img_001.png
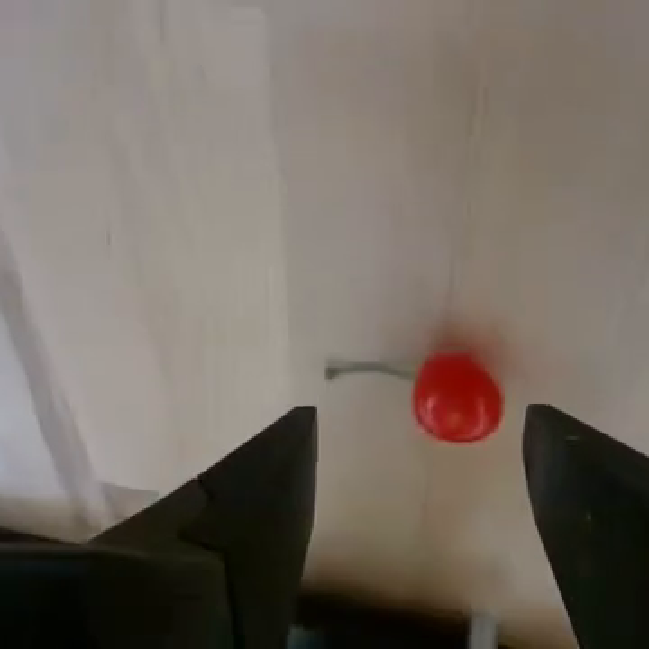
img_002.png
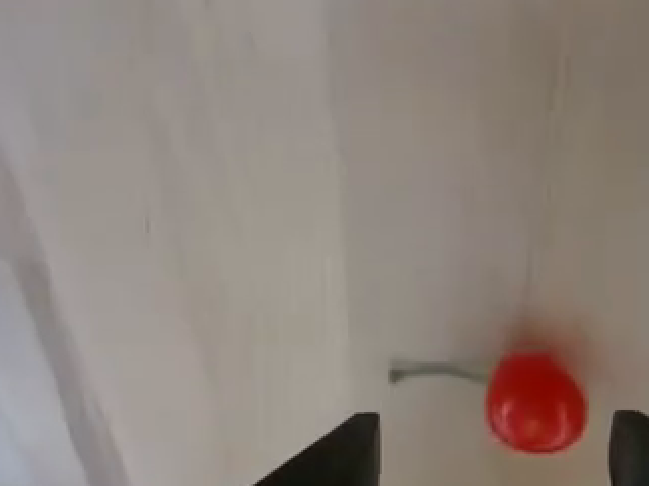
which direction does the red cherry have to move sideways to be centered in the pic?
Left.
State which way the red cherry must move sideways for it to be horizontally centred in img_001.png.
Left.
